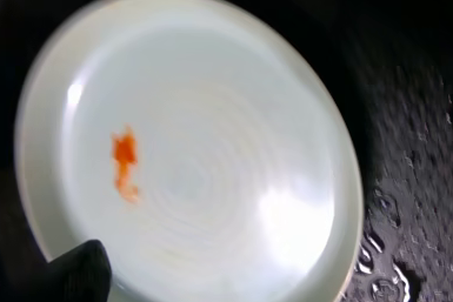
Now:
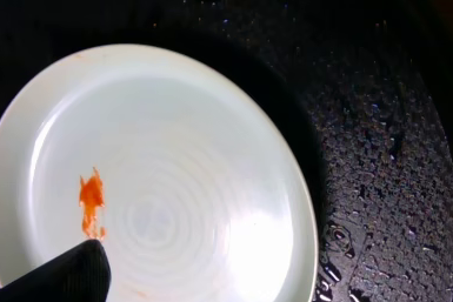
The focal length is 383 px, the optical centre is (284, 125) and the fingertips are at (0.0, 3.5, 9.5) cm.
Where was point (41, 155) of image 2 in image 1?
[75, 112]
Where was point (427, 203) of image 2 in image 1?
out of view
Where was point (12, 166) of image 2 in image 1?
[46, 125]
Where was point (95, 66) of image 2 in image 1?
[127, 14]
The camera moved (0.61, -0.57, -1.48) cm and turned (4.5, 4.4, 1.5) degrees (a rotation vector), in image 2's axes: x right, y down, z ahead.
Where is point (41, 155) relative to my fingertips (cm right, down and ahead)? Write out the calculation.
Match in image 1: (75, 112)
Lens distortion: small
Corrected for the turn = (75, 112) rotated by (-4.5, -4.4, -1.5) degrees = (35, 148)
Parallax in y = 148 − 155 = -7 px, too small to triangulate
Depth ≈ 21.7 cm
Right of the camera = (x − centre x) × depth / focal length = (41 − 284) × 21.7 / 383 = -13.8 cm
Down from the camera = (y − centre y) × depth / focal length = (155 − 125) × 21.7 / 383 = 1.7 cm
From the fingertips = (right, down, depth) − fingertips = (-13.8, 1.7, 21.7) − (0.0, 3.5, 9.5) = (-13.8, -1.8, 12.2) cm
Would closing now pinch that exact spot? no
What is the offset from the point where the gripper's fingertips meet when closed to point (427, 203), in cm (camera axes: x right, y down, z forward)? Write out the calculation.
Match in image 1: out of view, so can't triangulate
Depth ≈ 17.4 cm
Right of the camera = (x − centre x) × depth / focal length = (427 − 284) × 17.4 / 383 = 6.5 cm
Down from the camera = (y − centre y) × depth / focal length = (203 − 125) × 17.4 / 383 = 3.5 cm
From the fingertips = (right, down, depth) − fingertips = (6.5, 3.5, 17.4) − (0.0, 3.5, 9.5) = (6.5, 0.0, 7.9) cm
Would closing now pinch that exact spot? no
